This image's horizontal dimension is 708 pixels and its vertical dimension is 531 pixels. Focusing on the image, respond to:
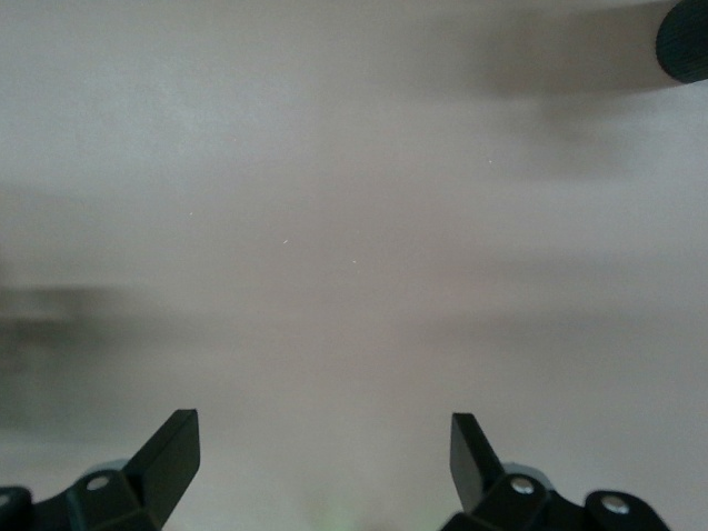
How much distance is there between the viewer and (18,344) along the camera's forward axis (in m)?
0.628

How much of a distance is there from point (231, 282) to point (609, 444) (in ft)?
1.970

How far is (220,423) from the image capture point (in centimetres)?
64.6

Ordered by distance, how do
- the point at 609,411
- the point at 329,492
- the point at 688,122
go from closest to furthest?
1. the point at 688,122
2. the point at 609,411
3. the point at 329,492

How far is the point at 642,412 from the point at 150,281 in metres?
0.729

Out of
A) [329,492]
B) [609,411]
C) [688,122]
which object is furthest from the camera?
[329,492]

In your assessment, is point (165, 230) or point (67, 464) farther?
point (67, 464)

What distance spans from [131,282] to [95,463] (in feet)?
1.019

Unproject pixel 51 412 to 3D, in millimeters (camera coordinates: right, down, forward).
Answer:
(-461, 225, 652)

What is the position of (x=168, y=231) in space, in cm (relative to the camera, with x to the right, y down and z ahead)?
(-25.1, -4.6, 58.3)

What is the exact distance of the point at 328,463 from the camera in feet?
2.148

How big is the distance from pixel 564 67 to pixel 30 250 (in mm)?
743

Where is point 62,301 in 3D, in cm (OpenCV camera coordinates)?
(-41.5, 5.2, 61.1)

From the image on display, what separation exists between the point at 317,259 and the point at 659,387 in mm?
520

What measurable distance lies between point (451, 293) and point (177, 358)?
1.325ft

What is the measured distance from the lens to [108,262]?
0.596 meters

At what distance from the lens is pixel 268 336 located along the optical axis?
0.611m

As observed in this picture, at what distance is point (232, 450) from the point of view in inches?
25.81

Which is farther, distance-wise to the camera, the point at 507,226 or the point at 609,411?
the point at 609,411

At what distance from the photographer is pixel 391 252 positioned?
577 mm

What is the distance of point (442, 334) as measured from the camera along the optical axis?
0.600 metres

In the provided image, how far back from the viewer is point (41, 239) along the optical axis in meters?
0.591

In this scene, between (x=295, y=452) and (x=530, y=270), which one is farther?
(x=295, y=452)
